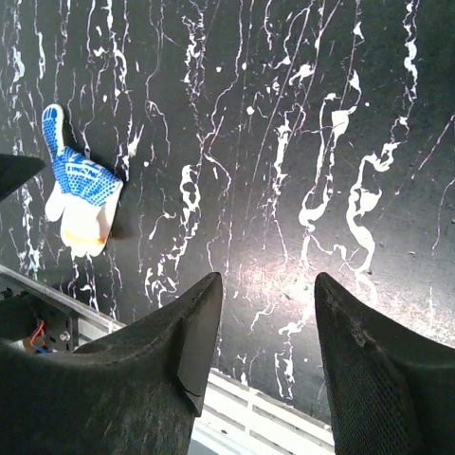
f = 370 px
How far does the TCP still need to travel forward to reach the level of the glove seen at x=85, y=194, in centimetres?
It's 20.8 centimetres.
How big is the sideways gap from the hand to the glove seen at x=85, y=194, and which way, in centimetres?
Probably 20.3 centimetres left.
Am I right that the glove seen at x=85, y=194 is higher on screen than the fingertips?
Yes.
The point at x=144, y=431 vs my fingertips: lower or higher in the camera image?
The point at x=144, y=431 is lower in the camera image.
